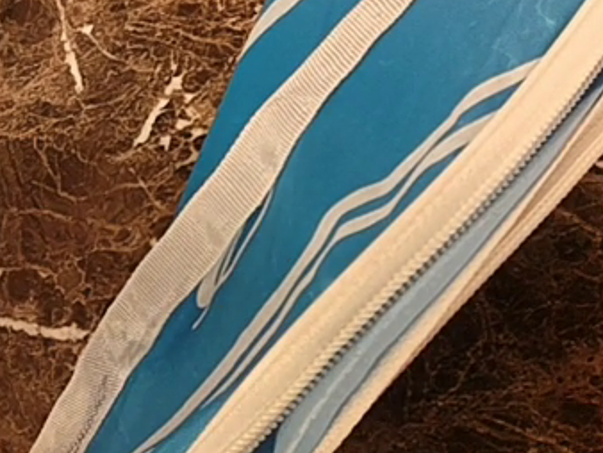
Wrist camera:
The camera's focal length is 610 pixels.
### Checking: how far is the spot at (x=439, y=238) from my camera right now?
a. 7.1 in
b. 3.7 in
b

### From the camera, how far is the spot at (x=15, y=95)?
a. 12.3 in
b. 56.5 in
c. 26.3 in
a

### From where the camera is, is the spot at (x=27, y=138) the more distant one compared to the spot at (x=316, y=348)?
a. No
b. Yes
b

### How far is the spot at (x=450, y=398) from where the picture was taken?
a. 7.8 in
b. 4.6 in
a

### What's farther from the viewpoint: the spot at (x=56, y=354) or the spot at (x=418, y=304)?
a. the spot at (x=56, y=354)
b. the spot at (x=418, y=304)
a

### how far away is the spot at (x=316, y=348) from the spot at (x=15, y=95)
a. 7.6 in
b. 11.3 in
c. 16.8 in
b

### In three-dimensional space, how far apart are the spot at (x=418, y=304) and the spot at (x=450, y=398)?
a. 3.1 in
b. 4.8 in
b

